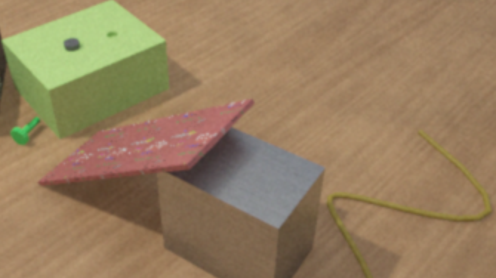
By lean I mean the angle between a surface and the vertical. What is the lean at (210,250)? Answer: About 0°
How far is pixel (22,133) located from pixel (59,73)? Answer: About 7.1 cm
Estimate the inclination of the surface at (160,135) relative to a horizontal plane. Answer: About 34°
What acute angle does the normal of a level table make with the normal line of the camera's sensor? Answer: About 48°
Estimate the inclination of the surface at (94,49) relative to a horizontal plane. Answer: About 0°
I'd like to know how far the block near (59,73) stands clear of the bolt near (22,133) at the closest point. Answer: About 0.5 cm
